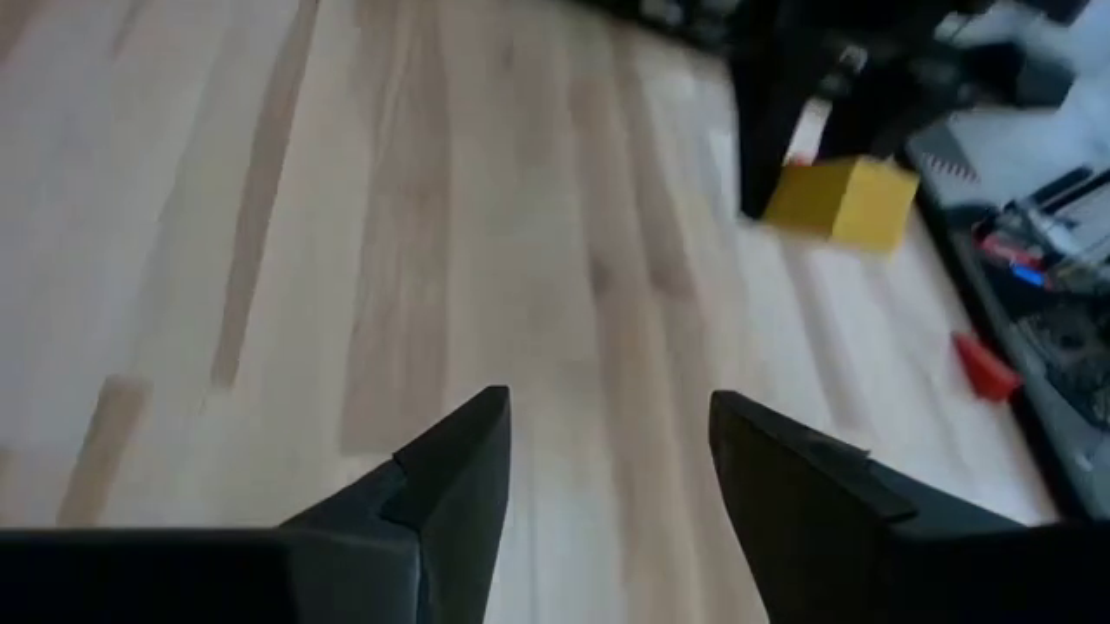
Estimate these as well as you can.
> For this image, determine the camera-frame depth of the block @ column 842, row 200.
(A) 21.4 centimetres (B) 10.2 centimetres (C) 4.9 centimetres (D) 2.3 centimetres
(A)
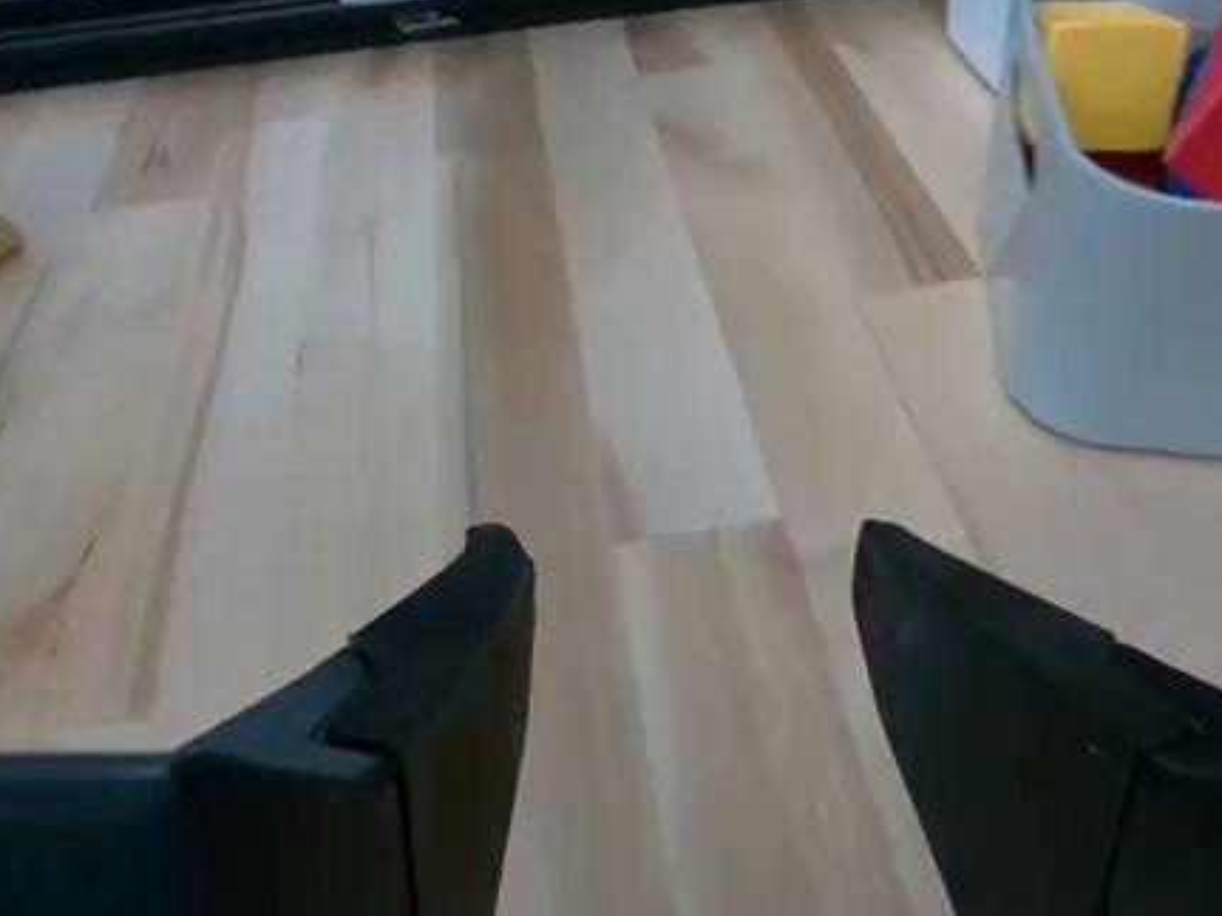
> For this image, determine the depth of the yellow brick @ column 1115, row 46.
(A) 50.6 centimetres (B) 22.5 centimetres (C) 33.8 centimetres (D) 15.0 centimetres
(B)
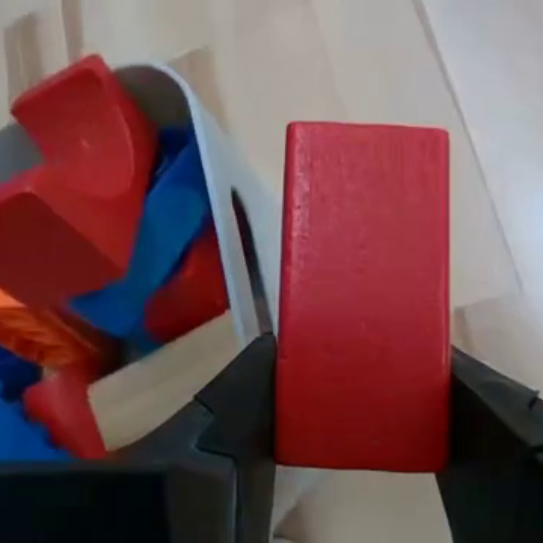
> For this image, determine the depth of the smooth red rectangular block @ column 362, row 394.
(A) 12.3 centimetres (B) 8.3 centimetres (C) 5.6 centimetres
(B)
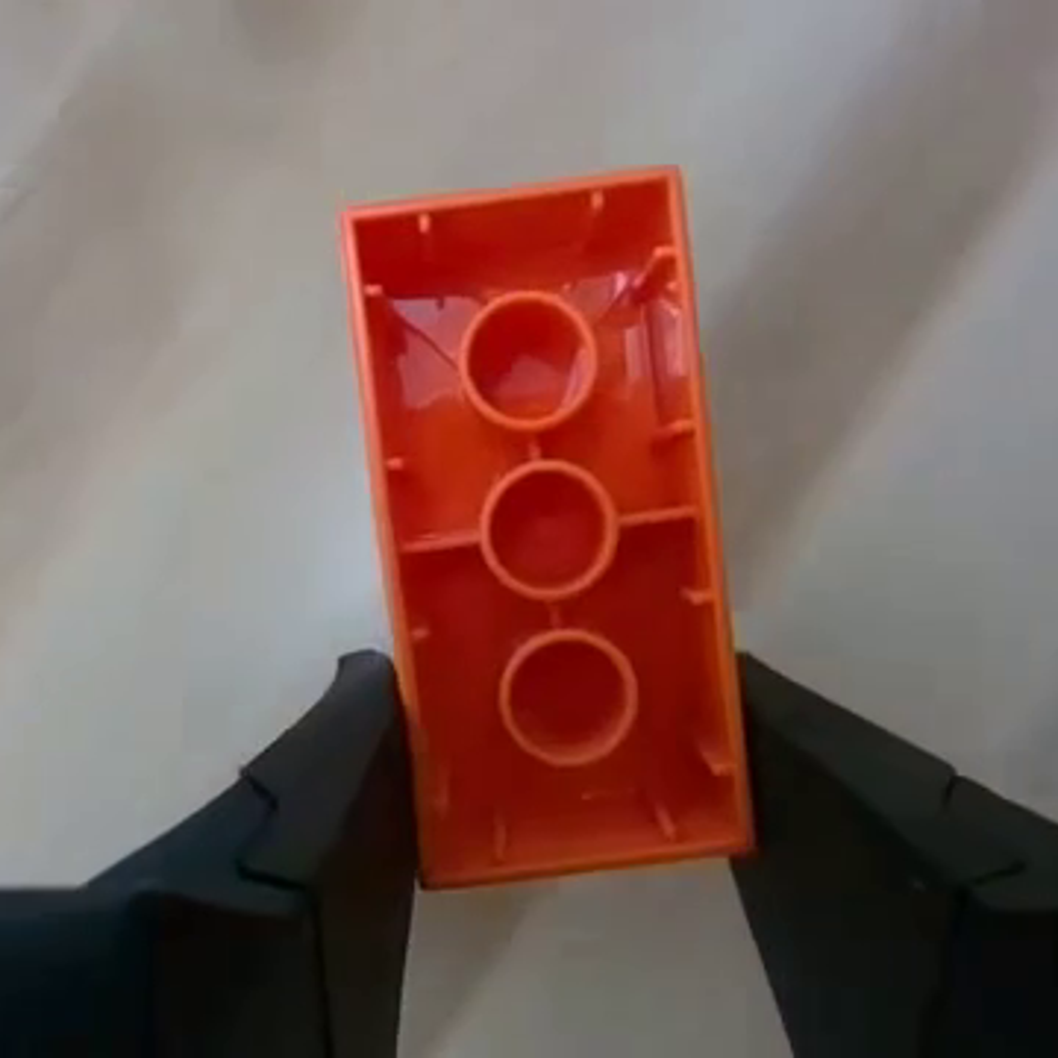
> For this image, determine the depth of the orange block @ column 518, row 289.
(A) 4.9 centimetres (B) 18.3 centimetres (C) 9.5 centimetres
(C)
